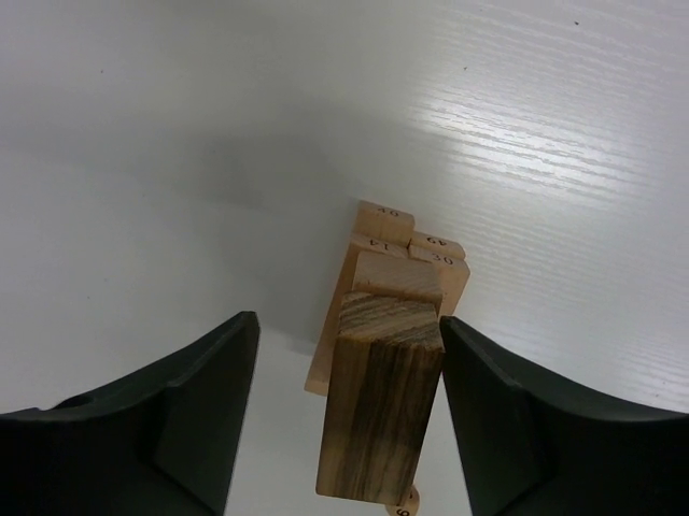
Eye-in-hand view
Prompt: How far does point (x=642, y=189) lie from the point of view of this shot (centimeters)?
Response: Approximately 17.7 centimeters.

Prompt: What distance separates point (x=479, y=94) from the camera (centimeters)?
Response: That's 16.8 centimeters.

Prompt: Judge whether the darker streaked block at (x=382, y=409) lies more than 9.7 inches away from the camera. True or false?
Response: false

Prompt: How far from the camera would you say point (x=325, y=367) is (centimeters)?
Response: Its depth is about 18.6 centimeters.

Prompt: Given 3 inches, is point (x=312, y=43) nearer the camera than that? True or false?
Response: false

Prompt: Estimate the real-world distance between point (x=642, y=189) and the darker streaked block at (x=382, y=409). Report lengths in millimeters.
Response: That's roughly 147 millimeters.

